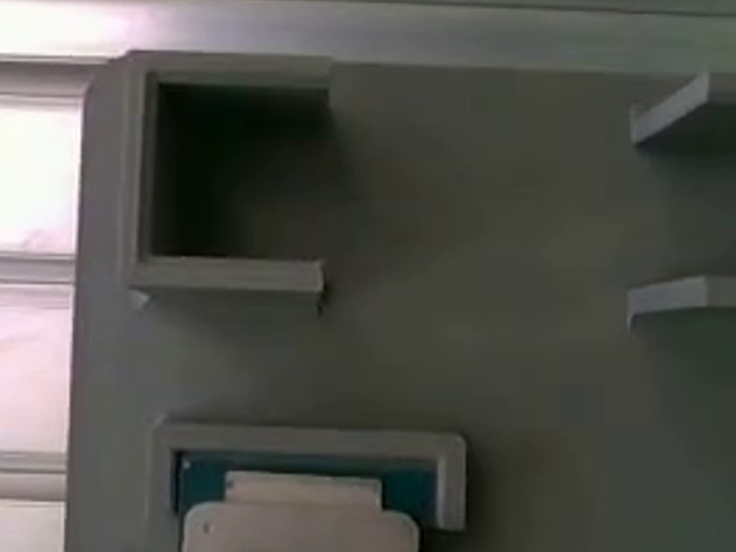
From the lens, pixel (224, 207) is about 0.215m away.
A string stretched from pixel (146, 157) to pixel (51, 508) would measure 0.082m.
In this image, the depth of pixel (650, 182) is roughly 0.222m.
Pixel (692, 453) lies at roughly 0.220m from the camera.
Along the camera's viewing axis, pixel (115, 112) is 0.215m out.
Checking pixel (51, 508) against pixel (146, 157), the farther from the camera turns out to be pixel (51, 508).
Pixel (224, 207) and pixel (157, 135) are 0.036m apart.
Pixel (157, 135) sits 0.181m from the camera.
